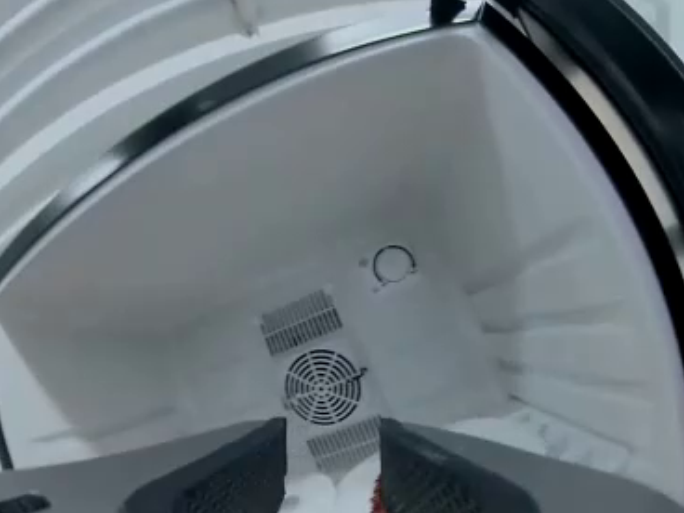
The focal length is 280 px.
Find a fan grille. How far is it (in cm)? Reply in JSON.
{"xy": [322, 385], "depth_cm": 28.2}
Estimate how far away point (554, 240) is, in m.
0.12
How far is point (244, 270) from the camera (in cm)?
27.8
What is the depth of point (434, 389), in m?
0.28
